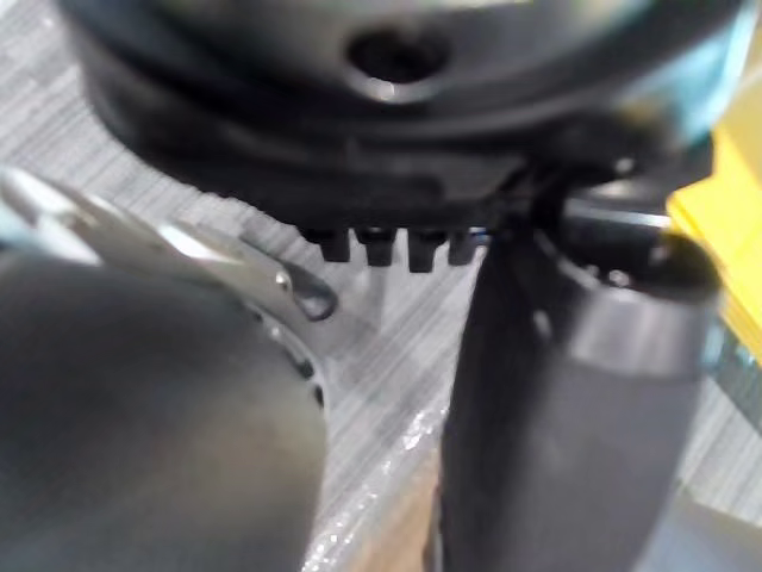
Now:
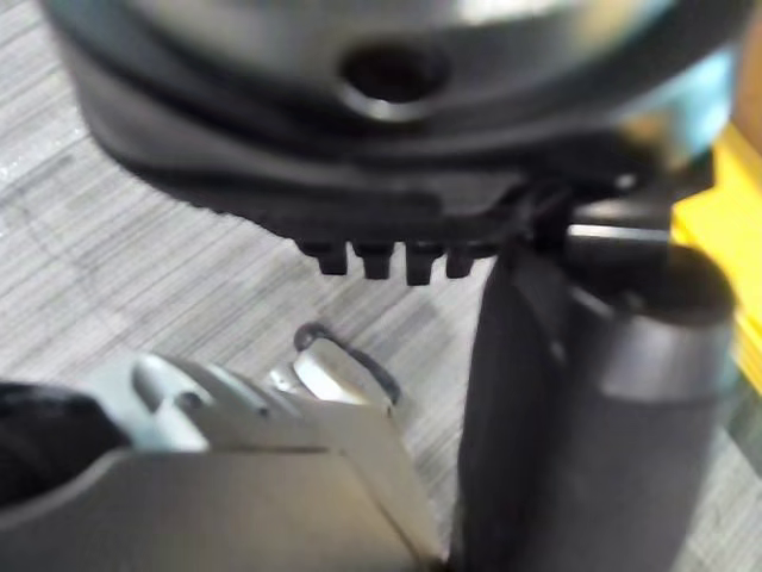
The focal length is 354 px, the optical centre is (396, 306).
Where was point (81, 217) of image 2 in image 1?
out of view
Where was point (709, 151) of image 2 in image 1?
on the gripper
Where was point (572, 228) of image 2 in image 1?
moved
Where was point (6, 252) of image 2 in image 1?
out of view
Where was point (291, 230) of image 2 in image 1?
on the gripper
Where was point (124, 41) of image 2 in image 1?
moved
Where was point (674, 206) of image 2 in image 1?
moved
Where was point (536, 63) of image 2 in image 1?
moved
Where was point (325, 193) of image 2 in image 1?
on the gripper
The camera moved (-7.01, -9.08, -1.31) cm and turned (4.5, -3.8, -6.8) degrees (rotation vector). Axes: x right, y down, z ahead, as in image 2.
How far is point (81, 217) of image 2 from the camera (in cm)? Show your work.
Match in image 1: out of view, so can't triangulate
Depth by eye ≈ 56.1 cm
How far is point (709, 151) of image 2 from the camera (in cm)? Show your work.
Match in image 1: it moves with the camera, so can't triangulate
Depth by eye ≈ 4.6 cm
